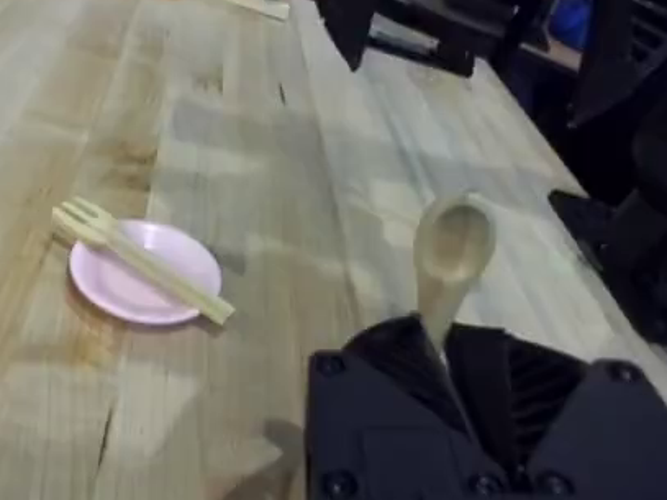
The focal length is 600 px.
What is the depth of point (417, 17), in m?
0.829
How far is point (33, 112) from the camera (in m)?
0.411
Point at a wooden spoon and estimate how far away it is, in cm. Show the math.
Position in the image: (449, 256)
Opposite edges: (413, 259), (473, 286)
Span in the image = √((473 − 413)² + (286 − 259)²) = 66 px
Real span ≈ 2.2 cm
Depth = focal length × real span / span in the image = 600 × 2.2 / 66 = 20.0 cm
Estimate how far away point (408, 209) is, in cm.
48.7
